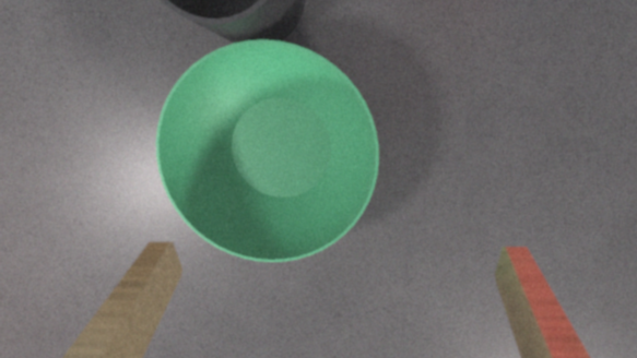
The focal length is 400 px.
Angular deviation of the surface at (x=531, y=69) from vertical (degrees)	90
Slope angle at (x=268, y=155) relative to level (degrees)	0
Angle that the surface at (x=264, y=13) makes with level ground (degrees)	90
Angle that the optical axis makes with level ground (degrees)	79
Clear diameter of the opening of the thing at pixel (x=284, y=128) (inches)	6.1
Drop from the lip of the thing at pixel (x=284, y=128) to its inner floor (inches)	2.3
